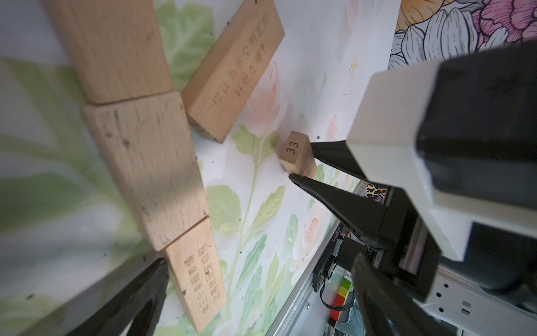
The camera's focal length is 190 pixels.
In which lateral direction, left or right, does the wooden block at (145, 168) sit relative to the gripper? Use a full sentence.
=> To line up with the wooden block at (145, 168), the gripper must shift left.
